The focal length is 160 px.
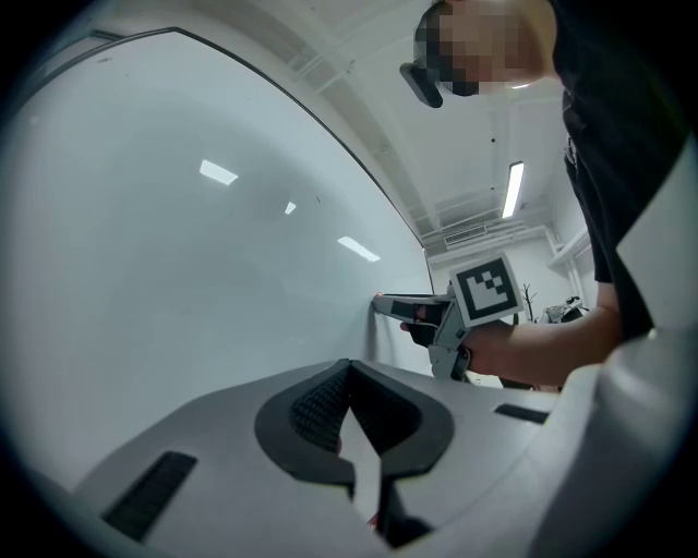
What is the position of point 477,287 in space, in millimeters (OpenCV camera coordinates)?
(128, 7, 140)

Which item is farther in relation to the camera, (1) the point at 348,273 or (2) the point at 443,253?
(2) the point at 443,253

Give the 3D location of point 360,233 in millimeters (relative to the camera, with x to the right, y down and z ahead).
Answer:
(20, -85, 296)

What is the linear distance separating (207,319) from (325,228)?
172 mm

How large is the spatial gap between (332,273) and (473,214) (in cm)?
395.9

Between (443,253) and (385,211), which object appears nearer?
(385,211)

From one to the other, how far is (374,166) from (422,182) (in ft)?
2.857

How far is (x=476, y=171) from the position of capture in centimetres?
195.4

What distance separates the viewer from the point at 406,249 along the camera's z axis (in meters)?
0.542

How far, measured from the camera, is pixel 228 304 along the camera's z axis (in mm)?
106

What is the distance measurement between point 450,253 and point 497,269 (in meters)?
3.797

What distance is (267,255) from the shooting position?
14.2 cm

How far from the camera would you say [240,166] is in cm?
13.0

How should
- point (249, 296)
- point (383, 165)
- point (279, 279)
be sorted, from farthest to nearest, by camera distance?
point (383, 165)
point (279, 279)
point (249, 296)

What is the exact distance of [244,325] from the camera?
11.3cm

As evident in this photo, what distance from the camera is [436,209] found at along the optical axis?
2786mm

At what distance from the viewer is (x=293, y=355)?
0.140 meters
